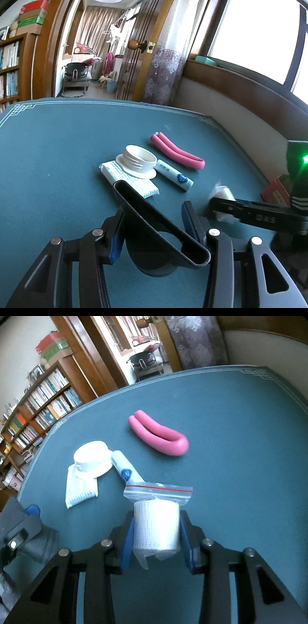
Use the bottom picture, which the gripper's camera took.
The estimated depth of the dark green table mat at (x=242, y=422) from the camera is 15.8 cm.
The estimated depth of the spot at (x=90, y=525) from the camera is 14.9 cm.
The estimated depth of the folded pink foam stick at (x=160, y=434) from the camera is 17.6 cm.
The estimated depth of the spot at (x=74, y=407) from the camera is 118.3 cm.
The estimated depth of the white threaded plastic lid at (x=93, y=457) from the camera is 16.9 cm.
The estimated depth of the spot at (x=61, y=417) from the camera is 125.3 cm.
